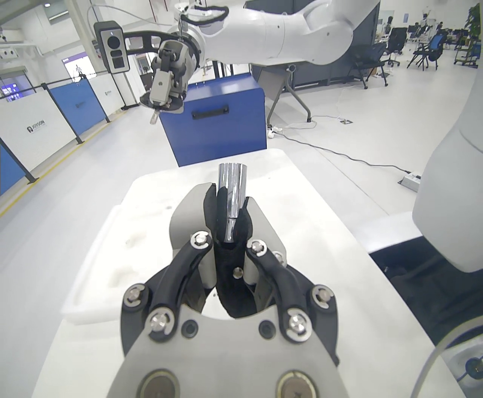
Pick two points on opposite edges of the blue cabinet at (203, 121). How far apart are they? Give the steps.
Actual size ~ 40.1 cm
Endpoints: (164, 130), (264, 108)
Size in the image = sqrt((264 - 164)**2 + (130 - 108)**2) = 102 px
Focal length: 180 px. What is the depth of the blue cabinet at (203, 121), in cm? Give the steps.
Distance = focal length * actual size / size in the image = 180 * 40.1 / 102 = 70.8 cm
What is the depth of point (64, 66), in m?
4.24
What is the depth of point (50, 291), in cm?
106.2
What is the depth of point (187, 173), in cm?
67.7
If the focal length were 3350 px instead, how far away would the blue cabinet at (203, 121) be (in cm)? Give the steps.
Distance = focal length * actual size / size in the image = 3350 * 40.1 / 102 = 1317.0 cm
